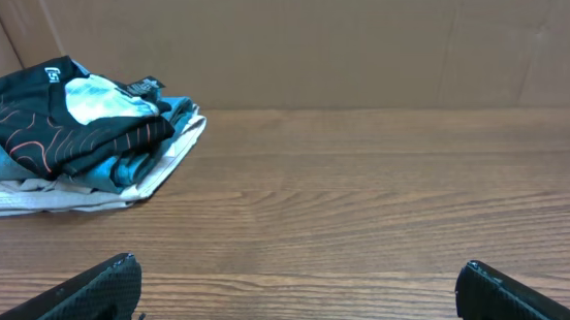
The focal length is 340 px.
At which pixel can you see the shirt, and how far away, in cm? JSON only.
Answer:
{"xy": [46, 123], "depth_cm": 36.5}

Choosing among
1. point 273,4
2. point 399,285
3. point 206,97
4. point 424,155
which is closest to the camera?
point 399,285

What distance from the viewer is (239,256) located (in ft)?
1.062

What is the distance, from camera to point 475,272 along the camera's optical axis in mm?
85

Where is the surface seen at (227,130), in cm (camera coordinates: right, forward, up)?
(-9.4, 55.7, 4.9)

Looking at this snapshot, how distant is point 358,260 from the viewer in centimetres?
31.1

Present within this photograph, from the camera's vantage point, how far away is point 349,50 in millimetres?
554

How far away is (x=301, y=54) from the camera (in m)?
0.564

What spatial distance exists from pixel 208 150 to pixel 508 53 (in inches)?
20.27

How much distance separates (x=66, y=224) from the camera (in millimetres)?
379

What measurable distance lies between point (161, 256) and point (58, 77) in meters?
0.266

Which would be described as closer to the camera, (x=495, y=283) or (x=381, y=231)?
(x=495, y=283)

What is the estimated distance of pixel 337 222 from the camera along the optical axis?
0.356 meters

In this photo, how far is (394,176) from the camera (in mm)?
423

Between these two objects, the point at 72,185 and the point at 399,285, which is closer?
the point at 399,285

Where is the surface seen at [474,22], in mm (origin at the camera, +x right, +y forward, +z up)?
(303, 515, 221)

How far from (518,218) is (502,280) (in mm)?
335

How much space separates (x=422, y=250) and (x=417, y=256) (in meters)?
0.010
